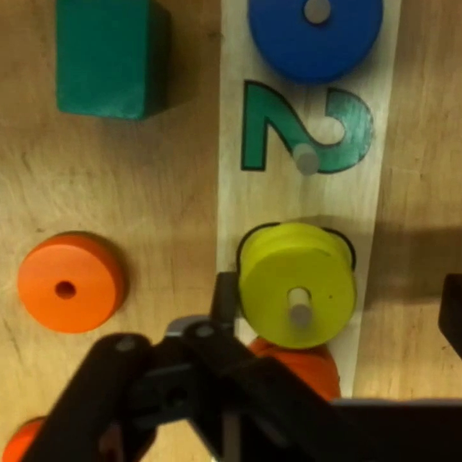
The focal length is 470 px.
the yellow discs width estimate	0.037 metres
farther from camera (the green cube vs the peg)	the peg
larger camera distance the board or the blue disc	the board
